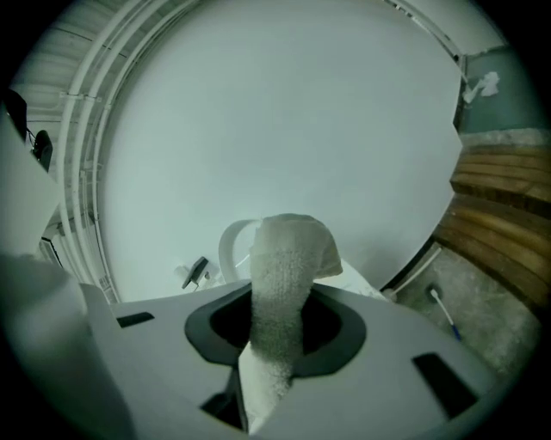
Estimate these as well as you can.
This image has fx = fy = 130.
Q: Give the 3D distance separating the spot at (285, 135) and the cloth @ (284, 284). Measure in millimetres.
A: about 545 millimetres
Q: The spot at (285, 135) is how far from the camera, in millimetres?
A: about 468 millimetres
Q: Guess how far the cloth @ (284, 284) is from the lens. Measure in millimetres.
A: about 70 millimetres
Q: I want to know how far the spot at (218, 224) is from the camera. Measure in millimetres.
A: about 608 millimetres
